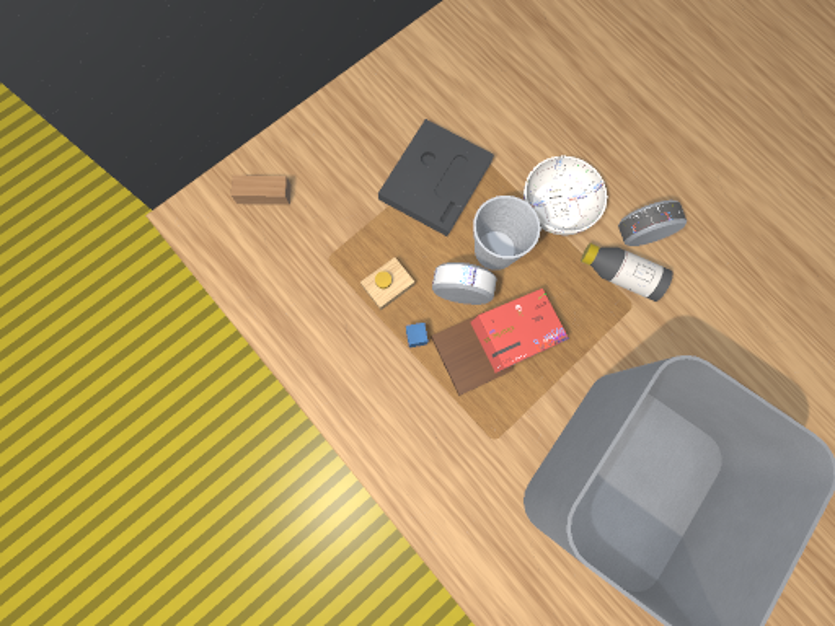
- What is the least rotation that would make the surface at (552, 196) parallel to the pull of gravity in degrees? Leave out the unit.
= 90
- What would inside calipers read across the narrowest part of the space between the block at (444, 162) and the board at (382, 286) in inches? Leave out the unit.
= 2.8
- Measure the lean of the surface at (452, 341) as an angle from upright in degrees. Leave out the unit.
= 90
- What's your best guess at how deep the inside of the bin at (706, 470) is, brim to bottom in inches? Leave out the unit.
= 7.5
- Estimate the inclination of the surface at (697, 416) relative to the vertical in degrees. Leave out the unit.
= 1
